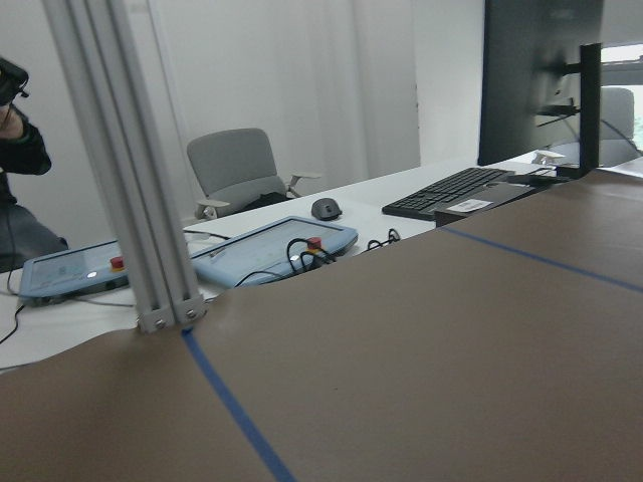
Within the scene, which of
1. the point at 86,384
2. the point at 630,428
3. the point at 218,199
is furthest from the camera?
the point at 218,199

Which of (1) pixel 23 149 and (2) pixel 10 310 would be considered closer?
(2) pixel 10 310

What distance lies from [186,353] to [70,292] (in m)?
0.49

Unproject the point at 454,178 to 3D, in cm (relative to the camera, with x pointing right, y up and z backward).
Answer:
(35.1, 17.1, -122.9)

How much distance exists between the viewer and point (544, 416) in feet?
1.06

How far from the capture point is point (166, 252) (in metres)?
0.46

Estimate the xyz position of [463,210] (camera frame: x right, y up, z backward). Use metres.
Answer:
(0.253, 0.058, -0.832)

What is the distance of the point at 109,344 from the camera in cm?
47.2

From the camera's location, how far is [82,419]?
0.37 meters

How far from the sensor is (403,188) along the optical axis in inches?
48.76

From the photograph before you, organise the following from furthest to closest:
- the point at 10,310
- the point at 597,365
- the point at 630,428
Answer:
the point at 10,310
the point at 597,365
the point at 630,428

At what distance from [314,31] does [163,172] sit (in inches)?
85.12

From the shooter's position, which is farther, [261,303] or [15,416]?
[261,303]

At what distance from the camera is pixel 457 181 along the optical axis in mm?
1187

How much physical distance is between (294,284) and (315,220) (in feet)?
1.39

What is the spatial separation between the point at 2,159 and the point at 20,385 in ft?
2.66

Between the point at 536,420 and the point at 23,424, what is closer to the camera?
the point at 536,420

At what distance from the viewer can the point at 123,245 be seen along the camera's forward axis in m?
0.44

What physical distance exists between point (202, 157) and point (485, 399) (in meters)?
1.75

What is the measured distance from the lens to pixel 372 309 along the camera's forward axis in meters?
0.48

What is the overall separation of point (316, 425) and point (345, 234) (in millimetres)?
562

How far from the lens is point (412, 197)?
43.32 inches

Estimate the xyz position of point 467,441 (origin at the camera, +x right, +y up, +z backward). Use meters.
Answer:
(0.097, -0.132, -0.309)
